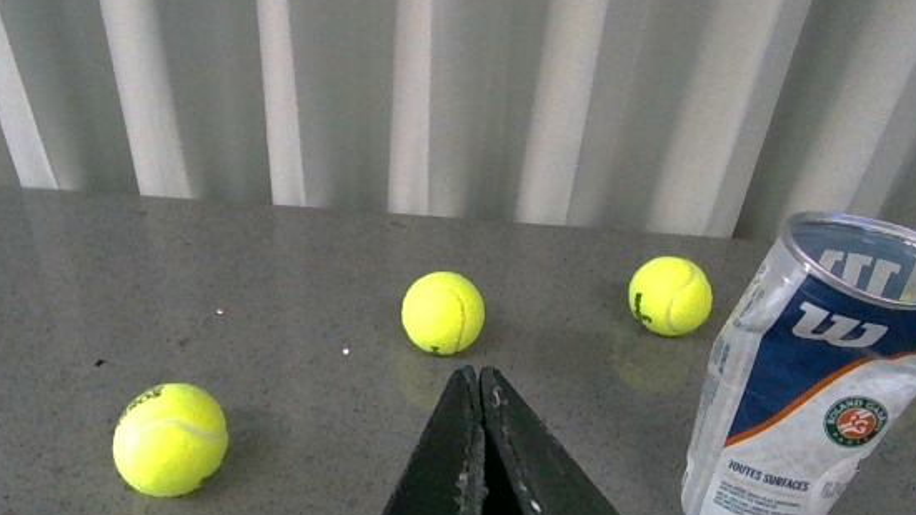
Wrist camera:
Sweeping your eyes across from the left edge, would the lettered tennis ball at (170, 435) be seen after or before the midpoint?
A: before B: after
A
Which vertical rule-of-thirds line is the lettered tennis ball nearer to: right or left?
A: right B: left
B
